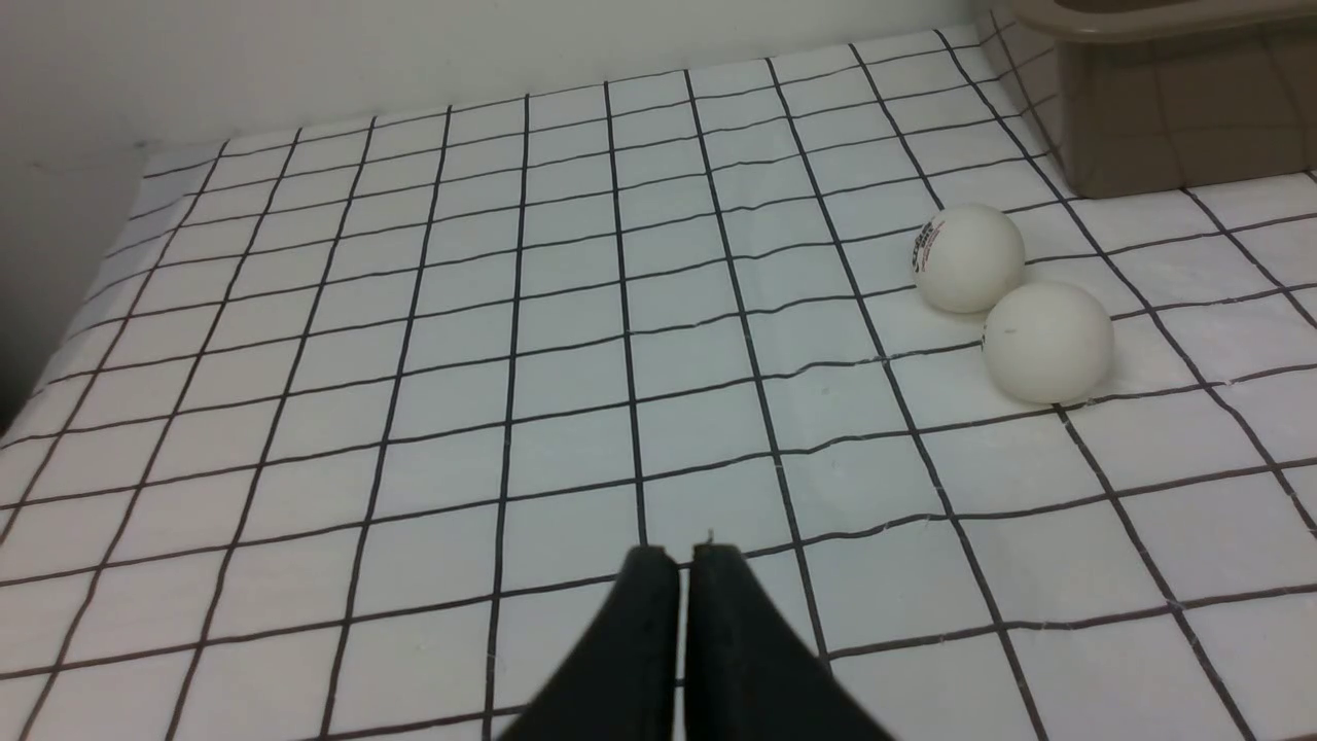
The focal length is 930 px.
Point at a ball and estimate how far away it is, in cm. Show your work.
Location: (967, 260)
Edges: (913, 258), (1024, 258)
Size in the image = 1024 - 913 = 111 px
True size ≈ 4.0 cm
Distance = focal length × true size / size in the image = 930 × 4.0 / 111 = 33.5 cm
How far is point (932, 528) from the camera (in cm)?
29.7
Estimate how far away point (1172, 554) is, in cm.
27.8
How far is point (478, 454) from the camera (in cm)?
35.1
